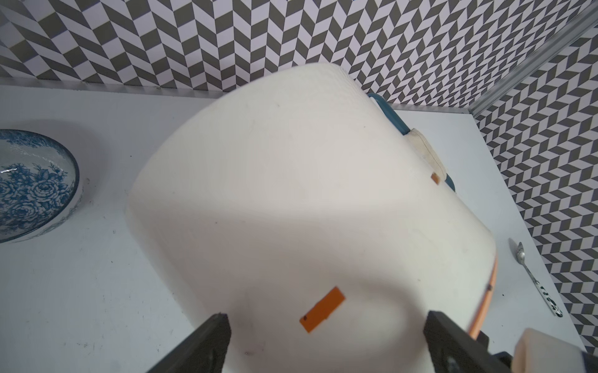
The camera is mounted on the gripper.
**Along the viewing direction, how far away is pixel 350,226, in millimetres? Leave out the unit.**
108

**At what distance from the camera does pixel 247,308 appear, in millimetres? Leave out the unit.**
97

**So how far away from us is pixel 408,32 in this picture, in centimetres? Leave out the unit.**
39.5

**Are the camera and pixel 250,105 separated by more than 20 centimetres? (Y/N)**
N

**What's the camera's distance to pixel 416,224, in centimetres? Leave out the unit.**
12.0

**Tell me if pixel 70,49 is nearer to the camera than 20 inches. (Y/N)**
Y

